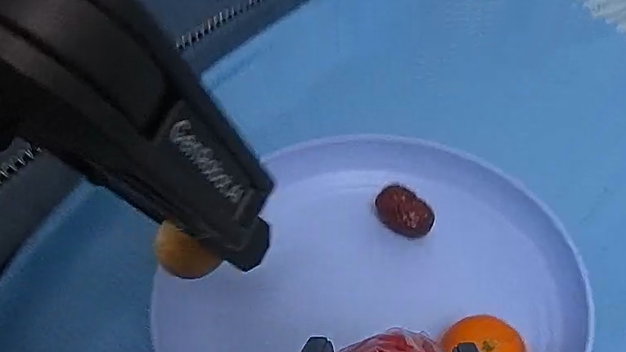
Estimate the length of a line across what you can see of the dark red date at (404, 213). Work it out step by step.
True size: about 3.4 cm
Edges: (379, 192), (428, 233)
Size in pixels = sqrt((428 - 379)^2 + (233 - 192)^2) = 64 px
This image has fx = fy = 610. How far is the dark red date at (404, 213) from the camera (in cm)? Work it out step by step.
Depth = focal length * true size / size in pixels = 610 * 3.4 / 64 = 32.4 cm
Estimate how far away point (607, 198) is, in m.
0.351
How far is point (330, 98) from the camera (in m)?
0.401
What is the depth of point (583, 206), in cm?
34.7
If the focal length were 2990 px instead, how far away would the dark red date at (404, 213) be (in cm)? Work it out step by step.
Depth = focal length * true size / size in pixels = 2990 * 3.4 / 64 = 158.8 cm
